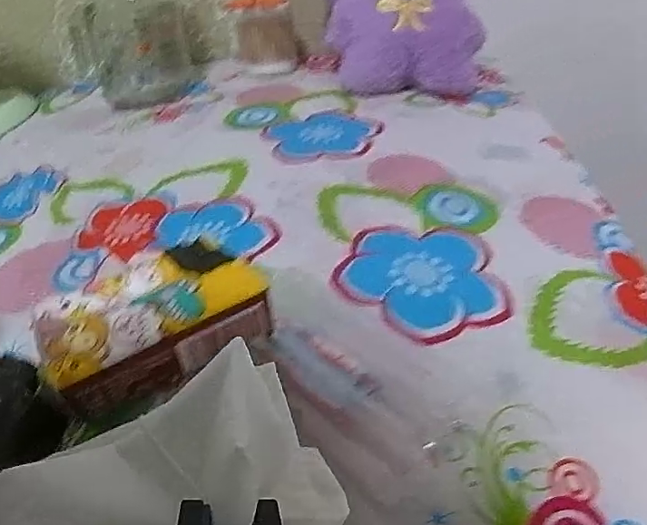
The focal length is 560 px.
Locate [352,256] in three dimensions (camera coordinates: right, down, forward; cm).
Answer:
(1.4, -0.3, 26.8)

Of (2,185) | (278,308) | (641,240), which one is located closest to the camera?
(278,308)

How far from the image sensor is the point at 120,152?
0.400m

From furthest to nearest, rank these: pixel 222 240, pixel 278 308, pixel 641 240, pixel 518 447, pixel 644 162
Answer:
pixel 641 240, pixel 644 162, pixel 222 240, pixel 278 308, pixel 518 447

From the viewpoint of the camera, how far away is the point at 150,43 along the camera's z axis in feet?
1.486

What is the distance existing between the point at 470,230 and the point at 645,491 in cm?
15.9

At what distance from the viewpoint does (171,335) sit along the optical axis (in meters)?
0.162

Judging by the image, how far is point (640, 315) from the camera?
0.760ft

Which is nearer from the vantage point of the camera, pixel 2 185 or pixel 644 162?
pixel 2 185

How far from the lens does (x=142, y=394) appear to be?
0.166 m

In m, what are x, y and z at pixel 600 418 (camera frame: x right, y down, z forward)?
(0.105, 0.052, 0.185)

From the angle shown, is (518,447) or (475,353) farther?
(475,353)

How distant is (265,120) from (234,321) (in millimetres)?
284

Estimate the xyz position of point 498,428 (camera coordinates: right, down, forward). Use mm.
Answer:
(63, 55, 183)

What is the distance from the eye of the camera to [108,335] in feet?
0.532

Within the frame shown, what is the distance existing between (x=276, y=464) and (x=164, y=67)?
43.5 centimetres

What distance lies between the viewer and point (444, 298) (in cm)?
24.1

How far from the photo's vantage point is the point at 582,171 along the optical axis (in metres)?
0.349

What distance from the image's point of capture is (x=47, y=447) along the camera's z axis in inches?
5.94

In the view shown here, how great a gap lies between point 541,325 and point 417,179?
13.3cm

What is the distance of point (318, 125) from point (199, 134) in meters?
0.089

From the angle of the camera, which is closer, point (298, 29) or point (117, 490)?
point (117, 490)

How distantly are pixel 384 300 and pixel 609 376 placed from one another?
10.1 centimetres
